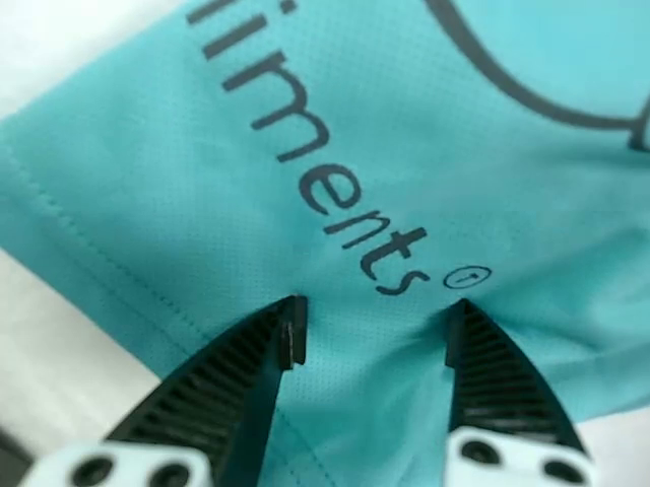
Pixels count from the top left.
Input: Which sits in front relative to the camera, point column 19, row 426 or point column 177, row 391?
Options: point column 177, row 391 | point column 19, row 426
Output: point column 177, row 391
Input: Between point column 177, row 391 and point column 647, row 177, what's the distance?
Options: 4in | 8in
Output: 4in
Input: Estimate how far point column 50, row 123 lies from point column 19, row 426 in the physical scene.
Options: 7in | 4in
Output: 4in
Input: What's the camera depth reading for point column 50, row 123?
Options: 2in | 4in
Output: 4in
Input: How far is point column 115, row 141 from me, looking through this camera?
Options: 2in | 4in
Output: 4in
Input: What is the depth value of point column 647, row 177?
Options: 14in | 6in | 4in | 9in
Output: 4in
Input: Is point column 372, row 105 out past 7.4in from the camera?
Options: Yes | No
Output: No
